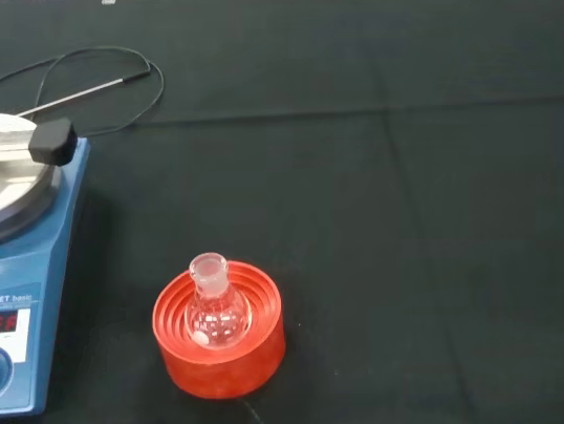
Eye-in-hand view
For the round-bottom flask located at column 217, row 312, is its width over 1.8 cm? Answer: Yes.
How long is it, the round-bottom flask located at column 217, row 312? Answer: 6.9 cm.
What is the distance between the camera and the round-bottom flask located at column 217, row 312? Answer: 45.9 cm.
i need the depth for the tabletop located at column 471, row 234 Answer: 59.5 cm.
